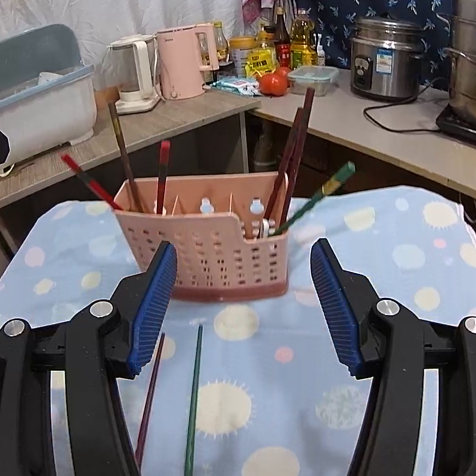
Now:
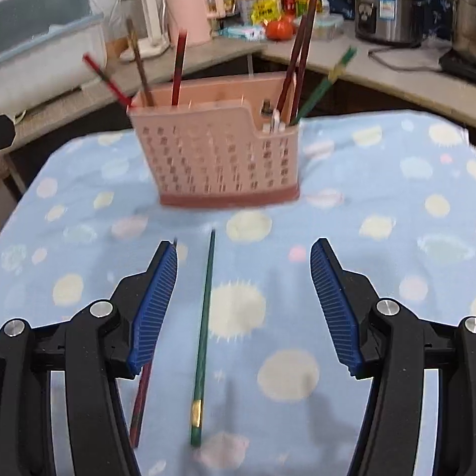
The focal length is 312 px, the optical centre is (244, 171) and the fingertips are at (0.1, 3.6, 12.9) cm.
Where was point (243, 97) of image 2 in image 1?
[232, 195]
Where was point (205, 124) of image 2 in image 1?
[192, 231]
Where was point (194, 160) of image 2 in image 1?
[181, 260]
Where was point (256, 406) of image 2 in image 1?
out of view
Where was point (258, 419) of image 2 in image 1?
out of view
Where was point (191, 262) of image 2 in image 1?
[179, 358]
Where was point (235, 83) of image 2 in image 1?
[225, 178]
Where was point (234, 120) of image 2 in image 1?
[222, 229]
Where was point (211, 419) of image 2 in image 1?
out of view
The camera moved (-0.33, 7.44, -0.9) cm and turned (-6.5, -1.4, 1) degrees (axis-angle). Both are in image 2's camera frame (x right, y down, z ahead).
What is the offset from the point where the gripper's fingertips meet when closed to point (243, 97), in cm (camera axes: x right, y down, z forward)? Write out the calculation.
Match in image 1: (232, 195)
Lens distortion: small
Without the rotation = (232, 195) rotated by (6.5, 1.4, -1) degrees = (240, 160)
Parallax in y = 160 - 97 = 63 px
Pixels from centre = 160 - 171 = -11 px
Depth = (focal length * move down - pixels from centre * move ahead) / parallax = (312 * 7.44 - (-11) * (-0.9)) / 63 = (2321.28 - 9.9) / 63 = 2311.38 / 63 = 36.7 cm
Right of the camera ~ -0.1 cm
Down from the camera ~ -9.0 cm
Offset = (right, down, depth) - fingertips = (-0.1, -9.0, 36.7) - (0.1, 3.6, 12.9) = (-0.2, -12.6, 23.8) cm
Between the fingers? no
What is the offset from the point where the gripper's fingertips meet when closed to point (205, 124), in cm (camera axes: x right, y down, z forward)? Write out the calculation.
Match in image 1: (192, 231)
Lens distortion: small
Without the rotation = (192, 231) rotated by (6.5, 1.4, -1) degrees = (201, 196)
Parallax in y = 196 - 124 = 72 px
Pixels from centre = 196 - 171 = 25 px
Depth = (focal length * move down - pixels from centre * move ahead) / parallax = (312 * 7.44 - 25 * (-0.9)) / 72 = (2321.28 - (-22.5)) / 72 = 2343.78 / 72 = 32.6 cm
Right of the camera = (x - centre x) * depth / focal length = (205 - 244) * 32.6 / 312 = -4.1 cm
Down from the camera = (y - centre y) * depth / focal length = (124 - 171) * 32.6 / 312 = -4.9 cm
Offset = (right, down, depth) - fingertips = (-4.1, -4.9, 32.6) - (0.1, 3.6, 12.9) = (-4.2, -8.5, 19.7) cm
Between the fingers? no
